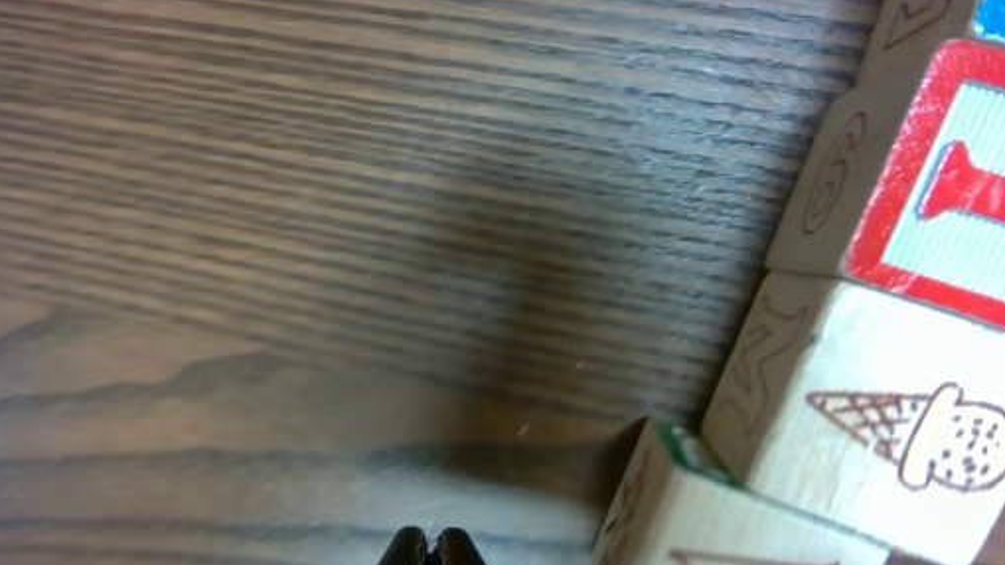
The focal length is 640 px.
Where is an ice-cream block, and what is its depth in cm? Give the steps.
Pixel: (883, 403)
Opposite edges: (836, 522), (923, 306)
Apparent size = sqrt((923 - 836)**2 + (522 - 306)**2) = 233 px
Physical size ~ 2.9 cm
Depth = focal length * physical size / apparent size = 640 * 2.9 / 233 = 8.0 cm
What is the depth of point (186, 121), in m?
0.125
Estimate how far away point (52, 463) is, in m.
0.141
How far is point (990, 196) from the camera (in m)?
0.075
